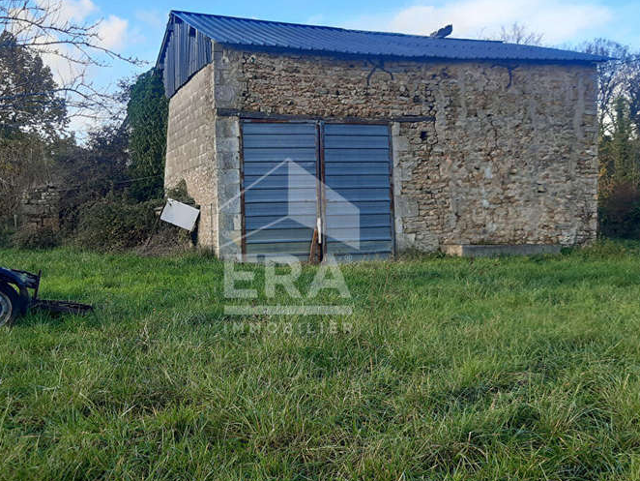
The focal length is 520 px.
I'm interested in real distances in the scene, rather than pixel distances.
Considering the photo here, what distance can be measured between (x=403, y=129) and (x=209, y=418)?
908 cm

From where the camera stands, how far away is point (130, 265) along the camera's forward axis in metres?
8.79

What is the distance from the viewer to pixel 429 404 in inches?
116

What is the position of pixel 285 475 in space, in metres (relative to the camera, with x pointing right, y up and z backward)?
(-0.15, -0.99, -2.19)

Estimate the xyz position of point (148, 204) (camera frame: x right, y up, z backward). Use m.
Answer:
(-3.88, 0.81, -11.57)

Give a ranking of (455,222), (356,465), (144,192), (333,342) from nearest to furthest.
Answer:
(356,465) < (333,342) < (455,222) < (144,192)

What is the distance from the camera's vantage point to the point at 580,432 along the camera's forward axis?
8.56ft

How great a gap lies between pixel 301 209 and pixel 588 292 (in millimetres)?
5208

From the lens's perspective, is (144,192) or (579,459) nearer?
(579,459)

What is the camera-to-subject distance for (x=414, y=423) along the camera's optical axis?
267 cm

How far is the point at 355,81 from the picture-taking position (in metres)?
10.5

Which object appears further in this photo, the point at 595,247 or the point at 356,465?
the point at 595,247

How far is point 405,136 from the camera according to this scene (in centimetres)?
1085

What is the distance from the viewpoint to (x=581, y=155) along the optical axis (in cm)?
1222

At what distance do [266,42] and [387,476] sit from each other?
922 centimetres

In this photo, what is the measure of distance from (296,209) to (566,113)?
669 centimetres

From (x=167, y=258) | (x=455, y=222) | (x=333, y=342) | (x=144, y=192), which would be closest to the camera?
(x=333, y=342)

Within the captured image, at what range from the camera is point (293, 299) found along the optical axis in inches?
235

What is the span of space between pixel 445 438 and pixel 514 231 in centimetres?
1002

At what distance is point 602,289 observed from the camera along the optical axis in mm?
6564

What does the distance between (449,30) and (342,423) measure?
49.7ft

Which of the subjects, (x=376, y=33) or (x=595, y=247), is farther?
(x=376, y=33)

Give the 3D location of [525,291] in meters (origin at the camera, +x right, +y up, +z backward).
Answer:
(2.43, -0.61, -6.38)
